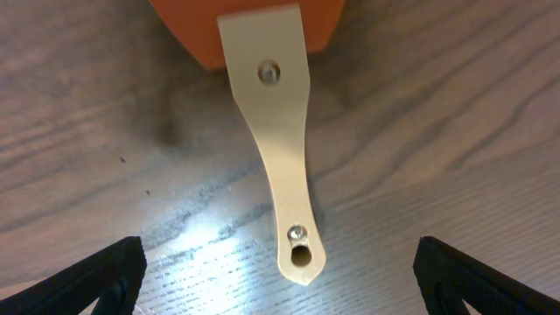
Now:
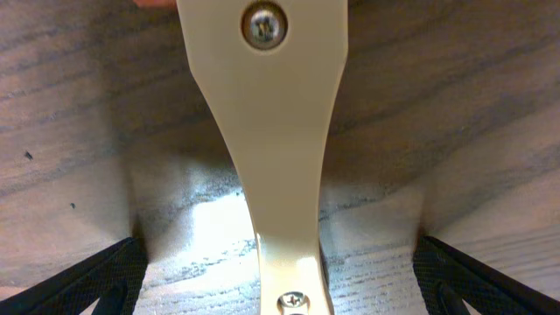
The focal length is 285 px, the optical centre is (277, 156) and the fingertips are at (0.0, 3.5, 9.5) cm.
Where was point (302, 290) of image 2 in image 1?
[301, 223]
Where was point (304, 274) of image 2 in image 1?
[302, 207]
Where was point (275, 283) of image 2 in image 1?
[283, 221]
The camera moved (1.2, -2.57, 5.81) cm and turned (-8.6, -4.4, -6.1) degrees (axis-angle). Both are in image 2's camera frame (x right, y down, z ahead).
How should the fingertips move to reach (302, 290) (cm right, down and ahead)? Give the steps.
In image 1: (301, 223)
Lens distortion: small
Without the rotation = (301, 223) rotated by (8.6, 4.4, 6.1) degrees = (317, 183)
Parallax in y = 183 - 290 = -107 px
Pixels from centre = 183 - 156 = 27 px
Depth = (focal length * move down - pixels from centre * move ahead) / parallax = (285 * (-2.57) - 27 * 5.81) / (-107) = (-732.45 - 156.87) / (-107) = -889.32 / (-107) = 8.3 cm
Right of the camera = (x - centre x) * depth / focal length = (302 - 277) * 8.3 / 285 = 0.7 cm
Down from the camera = (y - centre y) * depth / focal length = (290 - 156) * 8.3 / 285 = 3.9 cm
From the fingertips = (right, down, depth) - fingertips = (0.7, 3.9, 8.3) - (0.0, 3.5, 9.5) = (0.7, 0.4, -1.2) cm
Is that point where the fingertips would close? yes
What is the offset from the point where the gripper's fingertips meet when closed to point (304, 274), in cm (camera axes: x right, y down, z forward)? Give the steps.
In image 1: (302, 207)
Lens distortion: small
Without the rotation = (302, 207) rotated by (8.6, 4.4, 6.1) degrees = (320, 168)
Parallax in y = 168 - 274 = -106 px
Pixels from centre = 168 - 156 = 12 px
Depth = (focal length * move down - pixels from centre * move ahead) / parallax = (285 * (-2.57) - 12 * 5.81) / (-106) = (-732.45 - 69.72) / (-106) = -802.17 / (-106) = 7.6 cm
Right of the camera = (x - centre x) * depth / focal length = (304 - 277) * 7.6 / 285 = 0.7 cm
Down from the camera = (y - centre y) * depth / focal length = (274 - 156) * 7.6 / 285 = 3.1 cm
From the fingertips = (right, down, depth) - fingertips = (0.7, 3.1, 7.6) - (0.0, 3.5, 9.5) = (0.7, -0.4, -1.9) cm
Is that point where the fingertips would close? maybe
